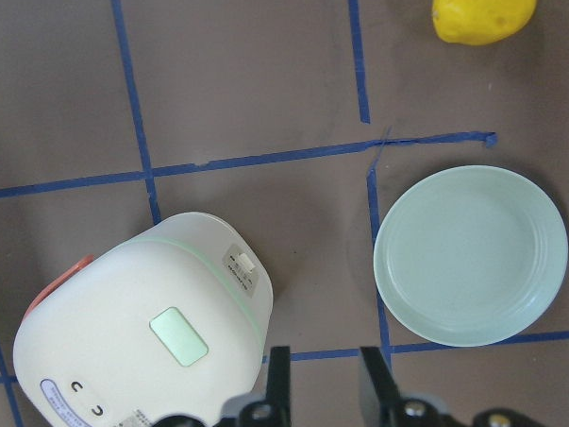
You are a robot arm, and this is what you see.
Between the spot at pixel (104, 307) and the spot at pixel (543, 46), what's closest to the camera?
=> spot at pixel (104, 307)
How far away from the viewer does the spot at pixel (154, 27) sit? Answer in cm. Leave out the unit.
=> 45.5
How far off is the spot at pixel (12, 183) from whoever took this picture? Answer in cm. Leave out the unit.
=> 51.0
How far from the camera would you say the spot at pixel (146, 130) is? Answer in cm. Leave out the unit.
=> 48.0
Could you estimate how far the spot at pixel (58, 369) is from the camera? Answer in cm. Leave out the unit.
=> 33.8
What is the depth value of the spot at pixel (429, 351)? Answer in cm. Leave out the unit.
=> 50.3
